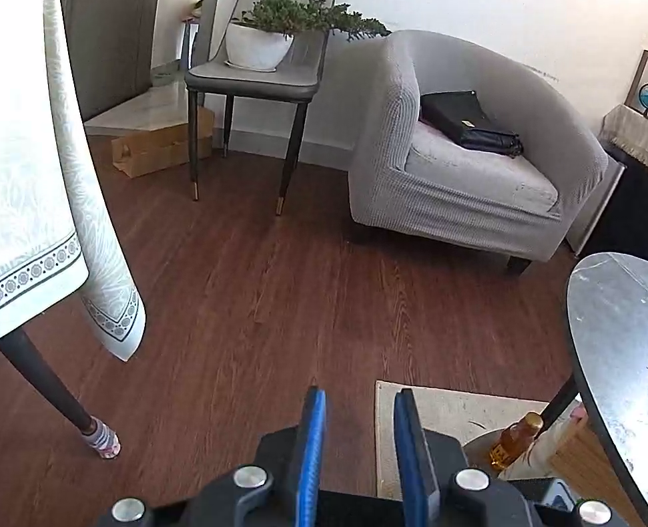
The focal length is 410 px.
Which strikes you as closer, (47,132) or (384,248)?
(47,132)

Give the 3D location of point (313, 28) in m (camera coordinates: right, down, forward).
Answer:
(-0.047, -0.762, 1.174)

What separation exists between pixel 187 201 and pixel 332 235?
50.3cm

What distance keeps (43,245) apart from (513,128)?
1.40 meters

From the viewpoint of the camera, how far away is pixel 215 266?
3.564 ft

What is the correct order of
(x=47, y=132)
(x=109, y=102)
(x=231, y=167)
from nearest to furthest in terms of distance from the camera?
(x=47, y=132), (x=231, y=167), (x=109, y=102)

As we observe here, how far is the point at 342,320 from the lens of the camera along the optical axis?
996 millimetres

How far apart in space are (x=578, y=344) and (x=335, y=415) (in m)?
0.59

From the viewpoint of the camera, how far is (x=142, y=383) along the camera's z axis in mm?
749

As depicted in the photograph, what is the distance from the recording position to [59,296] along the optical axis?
1.027 ft

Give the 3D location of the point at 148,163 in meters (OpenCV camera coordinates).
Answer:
(-0.671, -0.385, 1.435)

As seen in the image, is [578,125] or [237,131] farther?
[237,131]

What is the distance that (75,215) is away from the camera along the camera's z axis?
1.112 ft

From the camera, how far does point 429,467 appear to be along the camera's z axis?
0.263ft

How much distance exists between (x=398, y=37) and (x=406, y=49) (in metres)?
0.11

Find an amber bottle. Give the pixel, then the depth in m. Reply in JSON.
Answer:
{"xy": [516, 439], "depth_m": 0.534}

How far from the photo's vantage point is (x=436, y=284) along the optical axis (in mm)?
1193

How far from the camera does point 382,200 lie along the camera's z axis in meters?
1.11
